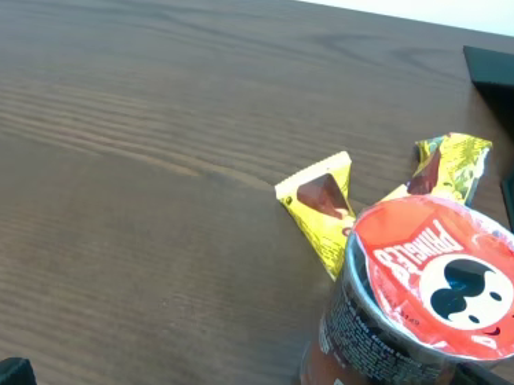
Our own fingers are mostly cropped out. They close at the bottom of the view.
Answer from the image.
| the red can sideways distance from gripper | right 6.7cm |
| the lid left or right of hand | right |
| fingertips to the red can along approach axis | 4.9cm |
